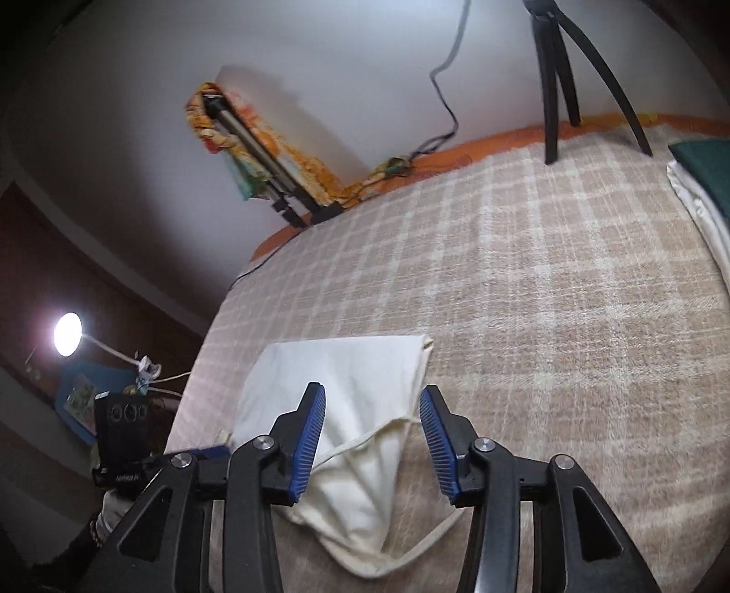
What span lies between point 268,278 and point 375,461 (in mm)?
363

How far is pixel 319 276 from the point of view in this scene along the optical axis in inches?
13.31

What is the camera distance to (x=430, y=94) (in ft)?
0.916

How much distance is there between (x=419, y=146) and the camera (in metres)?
0.360

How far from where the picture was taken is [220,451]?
0.209 meters

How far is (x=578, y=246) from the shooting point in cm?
15.1

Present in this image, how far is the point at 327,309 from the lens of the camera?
0.954 feet

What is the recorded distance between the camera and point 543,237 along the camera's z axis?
6.83 inches

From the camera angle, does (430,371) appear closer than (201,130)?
Yes

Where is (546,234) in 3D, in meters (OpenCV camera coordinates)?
(0.134, -0.058, 0.173)

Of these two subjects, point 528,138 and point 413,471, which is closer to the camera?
point 413,471

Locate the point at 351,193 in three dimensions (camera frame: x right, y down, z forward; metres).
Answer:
(-0.027, -0.194, 0.431)

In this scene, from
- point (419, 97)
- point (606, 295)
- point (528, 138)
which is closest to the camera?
point (606, 295)

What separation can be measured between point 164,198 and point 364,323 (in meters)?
0.738

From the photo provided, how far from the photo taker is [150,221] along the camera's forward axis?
692 mm

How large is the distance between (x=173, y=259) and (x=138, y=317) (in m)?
0.594

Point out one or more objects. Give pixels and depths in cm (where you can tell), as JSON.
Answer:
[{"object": "desk lamp", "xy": [69, 333]}, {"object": "blanket", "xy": [548, 297], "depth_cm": 15.3}]

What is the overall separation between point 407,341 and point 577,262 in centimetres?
13.4
